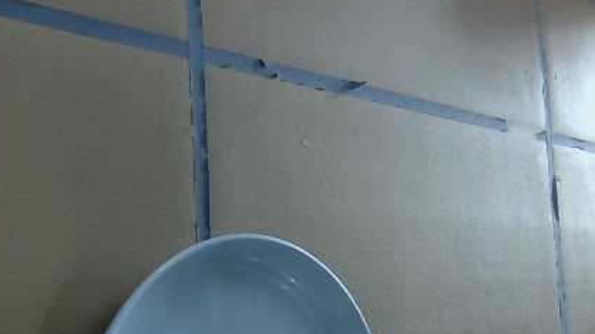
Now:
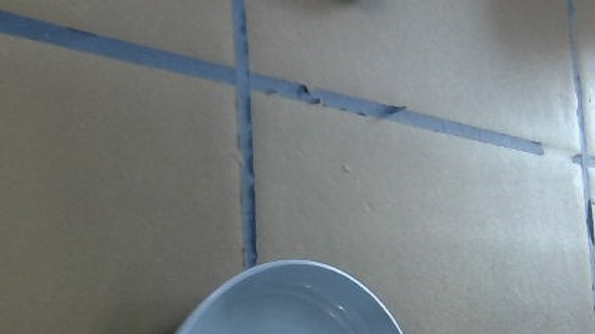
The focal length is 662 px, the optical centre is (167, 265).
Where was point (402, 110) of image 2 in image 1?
[362, 85]
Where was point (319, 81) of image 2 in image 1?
[276, 56]
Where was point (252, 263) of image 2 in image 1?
[203, 238]
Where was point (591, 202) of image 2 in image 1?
[556, 179]
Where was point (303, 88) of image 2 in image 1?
[260, 63]
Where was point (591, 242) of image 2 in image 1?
[555, 218]
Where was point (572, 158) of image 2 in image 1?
[537, 135]
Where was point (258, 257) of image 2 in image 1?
[211, 233]
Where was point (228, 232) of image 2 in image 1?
[181, 208]
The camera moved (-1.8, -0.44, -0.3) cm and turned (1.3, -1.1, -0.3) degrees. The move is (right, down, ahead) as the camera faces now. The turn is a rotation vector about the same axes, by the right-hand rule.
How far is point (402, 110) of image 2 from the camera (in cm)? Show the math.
Match in image 1: (362, 85)
Lens distortion: small
With the camera's turn undone = (362, 85) rotated by (-1.3, 1.1, 0.3) degrees = (376, 101)
Parallax in x = 376 − 402 = -26 px
Pixels from centre = 376 − 167 = 209 px
Depth = (focal length × move right − pixels from centre × move ahead) / parallax = (662 × (-1.8) − 209 × (-0.3)) / (-26) = (-1191.6 − (-62.7)) / (-26) = -1128.9 / (-26) = 43.4 cm
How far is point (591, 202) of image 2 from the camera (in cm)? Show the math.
Match in image 1: (556, 179)
Lens distortion: small
With the camera's turn undone = (556, 179) rotated by (-1.3, 1.1, 0.3) degrees = (573, 195)
Parallax in x = 573 − 591 = -18 px
Pixels from centre = 573 − 167 = 406 px
Depth = (focal length × move right − pixels from centre × move ahead) / parallax = (662 × (-1.8) − 406 × (-0.3)) / (-18) = (-1191.6 − (-121.8)) / (-18) = -1069.8 / (-18) = 59.4 cm
